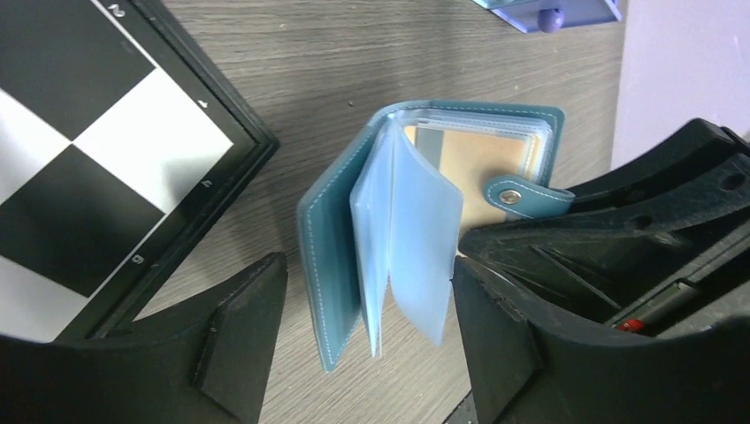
**Question:** For the next grasp on the round metal snap at pixel 508,196, shift left or shift right? Tell me briefly.
**Answer:** Right, as far as I can tell.

**Question:** How far are the tips of the gripper jaws from the blue wallet at pixel 454,147? No need to be exact. Tell me briefly.
**Answer:** roughly 66 mm

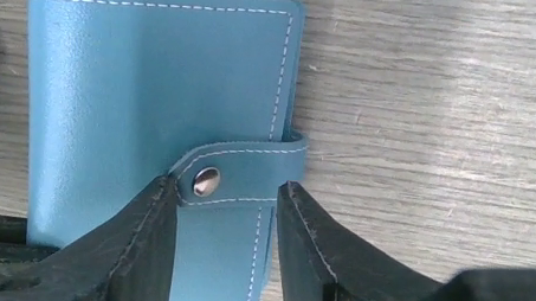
**Question:** For the next grasp on the blue wallet at pixel 162,62, shift left or shift right? Tell me briefly.
**Answer:** Left, as far as I can tell.

**Question:** How far are the tips of the gripper jaws from the round metal snap at pixel 207,177? No need to be exact. Tell me briefly.
**Answer:** roughly 8 mm

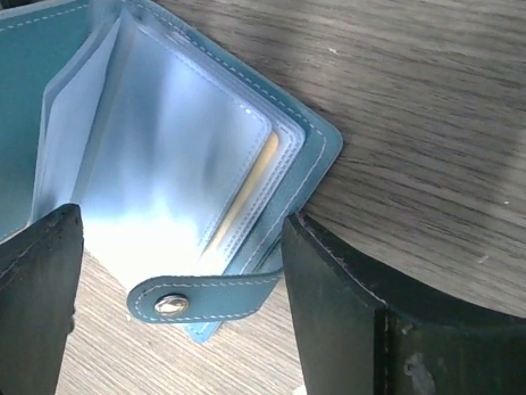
**Question:** For the next grasp on the blue wallet at pixel 76,103, shift left or shift right? Tell me briefly.
**Answer:** Left, as far as I can tell.

**Question:** How far are the tips of the gripper jaws from the round metal snap at pixel 173,304? No need to be exact. Tell me briefly.
**Answer:** roughly 26 mm

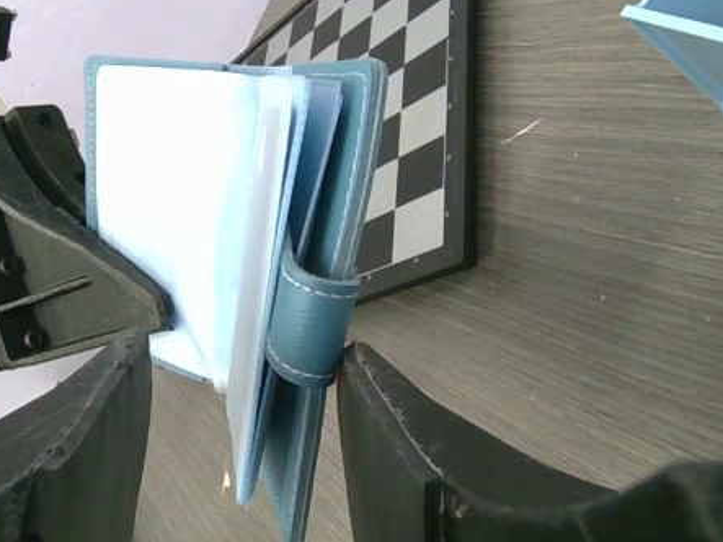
**Question:** For the next grasp on the chessboard at pixel 389,8, shift left or shift right? Tell me briefly.
**Answer:** Right, as far as I can tell.

